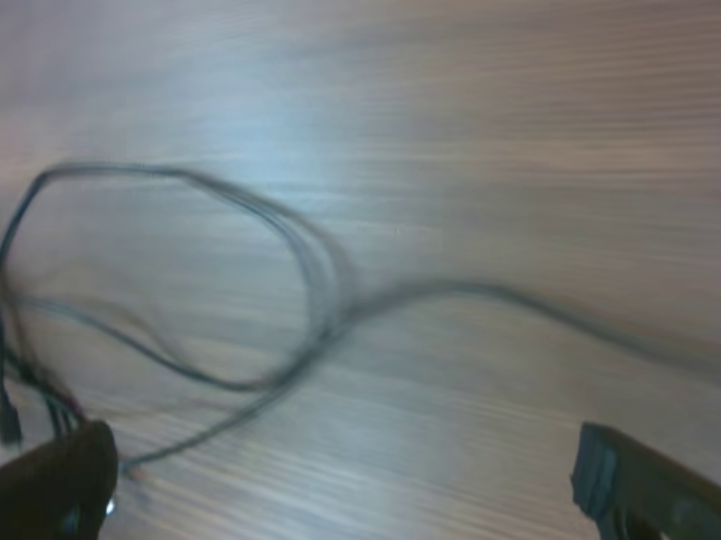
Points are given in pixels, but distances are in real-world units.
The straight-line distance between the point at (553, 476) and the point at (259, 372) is 13.6 cm.
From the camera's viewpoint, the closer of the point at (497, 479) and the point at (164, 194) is the point at (497, 479).
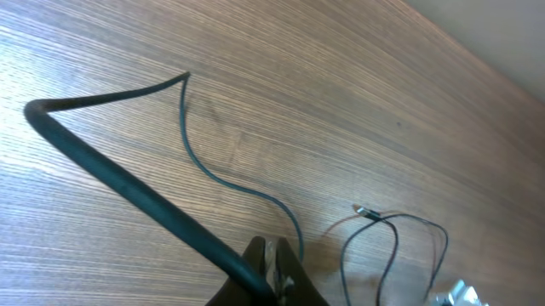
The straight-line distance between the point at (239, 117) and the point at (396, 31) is 28.5 cm.
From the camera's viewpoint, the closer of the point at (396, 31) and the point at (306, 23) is the point at (306, 23).
